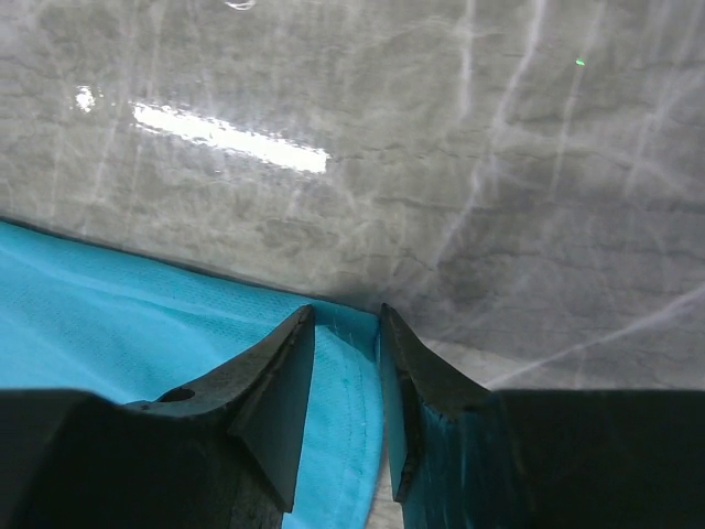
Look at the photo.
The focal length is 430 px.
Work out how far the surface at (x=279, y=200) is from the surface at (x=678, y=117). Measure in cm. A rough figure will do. Roughly 11 centimeters in a straight line.
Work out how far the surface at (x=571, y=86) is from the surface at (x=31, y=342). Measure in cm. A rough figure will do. Roughly 25 centimeters in a straight line.
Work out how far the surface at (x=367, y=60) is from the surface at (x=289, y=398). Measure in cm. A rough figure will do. Roughly 8 centimeters in a straight line.
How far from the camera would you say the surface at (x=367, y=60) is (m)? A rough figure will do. 0.11 meters, roughly.
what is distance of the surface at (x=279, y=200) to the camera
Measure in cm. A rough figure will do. Roughly 14 centimeters.
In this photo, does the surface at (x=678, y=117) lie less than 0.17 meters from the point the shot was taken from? yes
